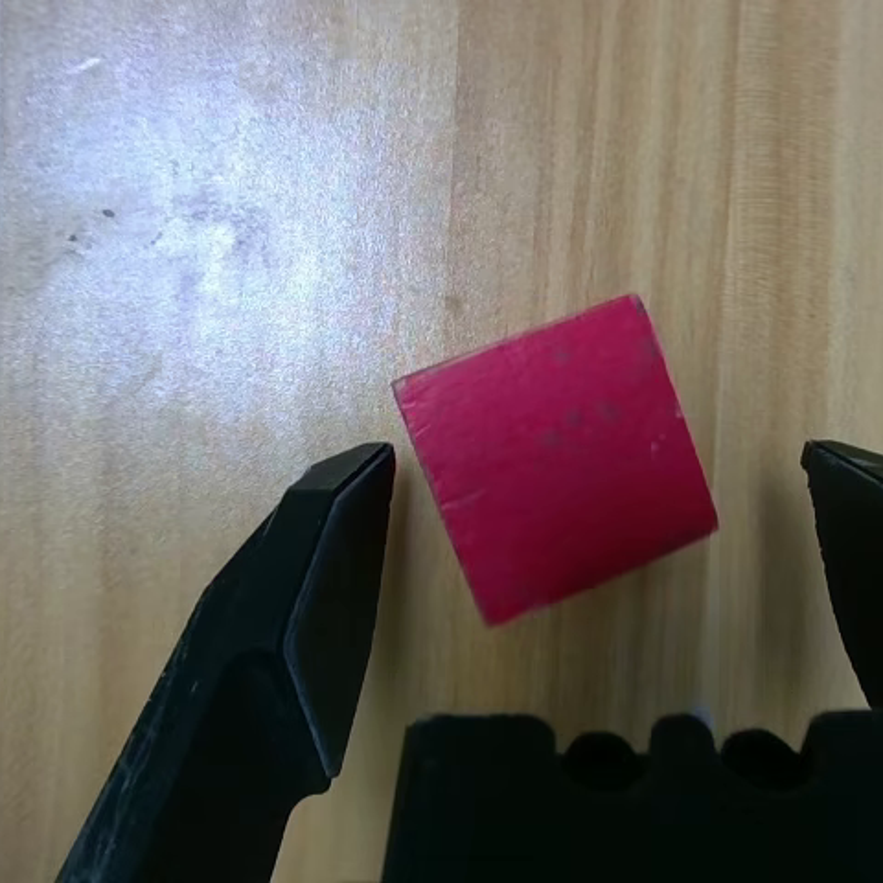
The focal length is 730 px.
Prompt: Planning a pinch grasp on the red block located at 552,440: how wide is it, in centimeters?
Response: About 3.9 centimeters.

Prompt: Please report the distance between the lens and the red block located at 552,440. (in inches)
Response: About 4.1 inches.

